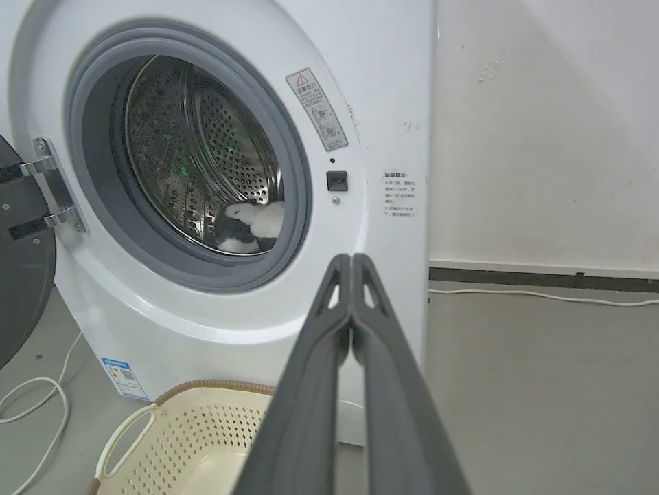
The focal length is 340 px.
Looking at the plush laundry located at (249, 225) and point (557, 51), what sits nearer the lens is the plush laundry located at (249, 225).
